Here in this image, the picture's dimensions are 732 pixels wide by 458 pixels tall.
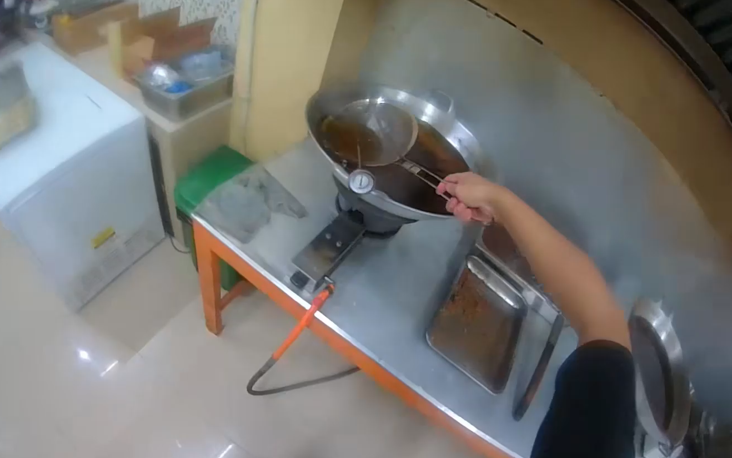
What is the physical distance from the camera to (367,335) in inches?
31.79

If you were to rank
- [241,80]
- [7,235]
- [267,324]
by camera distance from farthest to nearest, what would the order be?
[267,324], [241,80], [7,235]

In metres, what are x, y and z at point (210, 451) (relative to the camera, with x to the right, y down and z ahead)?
(-0.612, 0.922, 1.094)

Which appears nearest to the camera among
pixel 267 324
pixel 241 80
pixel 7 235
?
pixel 7 235

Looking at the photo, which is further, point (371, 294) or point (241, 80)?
point (241, 80)

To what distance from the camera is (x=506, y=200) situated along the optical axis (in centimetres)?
46.7

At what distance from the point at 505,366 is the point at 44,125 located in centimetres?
168.3

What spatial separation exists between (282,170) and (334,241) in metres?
0.308

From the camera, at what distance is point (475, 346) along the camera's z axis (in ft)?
2.882

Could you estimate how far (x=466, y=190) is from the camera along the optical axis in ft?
1.779

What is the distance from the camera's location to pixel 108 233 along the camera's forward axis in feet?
3.749

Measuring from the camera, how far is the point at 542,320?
1.041 m

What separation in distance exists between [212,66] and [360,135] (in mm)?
875

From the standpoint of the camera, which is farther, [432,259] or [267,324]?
[267,324]

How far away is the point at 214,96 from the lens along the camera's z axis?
4.156 feet

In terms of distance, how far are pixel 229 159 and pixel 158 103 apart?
1.346 ft

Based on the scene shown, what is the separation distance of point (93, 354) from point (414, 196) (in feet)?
4.576

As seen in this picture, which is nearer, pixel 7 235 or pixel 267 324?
pixel 7 235

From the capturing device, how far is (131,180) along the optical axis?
1.202 meters

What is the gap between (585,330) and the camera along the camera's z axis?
0.331 m

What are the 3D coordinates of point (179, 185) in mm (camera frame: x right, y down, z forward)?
(-719, -182, 1195)

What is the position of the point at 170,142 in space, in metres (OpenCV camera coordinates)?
(-0.759, -0.357, 1.173)

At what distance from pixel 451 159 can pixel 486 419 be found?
738 millimetres
